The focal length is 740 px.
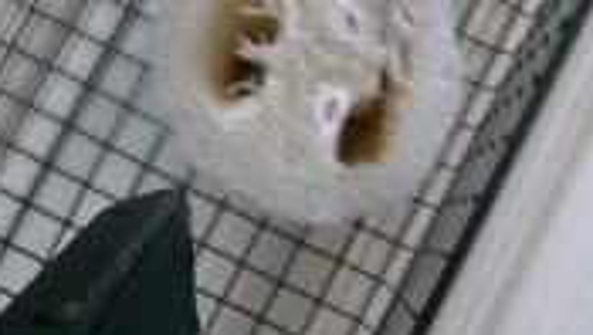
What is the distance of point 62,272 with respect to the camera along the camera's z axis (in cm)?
7.9

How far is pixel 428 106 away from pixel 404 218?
0.277 ft

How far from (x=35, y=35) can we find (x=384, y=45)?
0.131 meters

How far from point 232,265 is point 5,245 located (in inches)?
2.63

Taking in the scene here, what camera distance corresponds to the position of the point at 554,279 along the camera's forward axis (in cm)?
21.1

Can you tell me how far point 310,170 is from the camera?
142 millimetres

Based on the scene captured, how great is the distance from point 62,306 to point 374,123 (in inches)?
3.20

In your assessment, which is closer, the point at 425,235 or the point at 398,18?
the point at 398,18

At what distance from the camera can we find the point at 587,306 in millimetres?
210

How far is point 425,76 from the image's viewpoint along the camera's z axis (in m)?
0.135

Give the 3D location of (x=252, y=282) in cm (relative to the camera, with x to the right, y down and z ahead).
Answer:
(-1.2, 3.4, 21.7)

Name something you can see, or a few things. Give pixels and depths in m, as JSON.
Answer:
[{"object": "pale round loofah slice", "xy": [310, 65], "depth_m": 0.141}]

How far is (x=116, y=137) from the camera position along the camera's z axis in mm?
224

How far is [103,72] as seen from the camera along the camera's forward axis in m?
0.226

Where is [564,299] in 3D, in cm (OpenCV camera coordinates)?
(8.0, 3.9, 21.1)

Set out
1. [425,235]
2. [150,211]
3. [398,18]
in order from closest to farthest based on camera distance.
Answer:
[150,211] < [398,18] < [425,235]

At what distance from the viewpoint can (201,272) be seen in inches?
8.63

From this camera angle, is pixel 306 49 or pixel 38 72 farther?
pixel 38 72
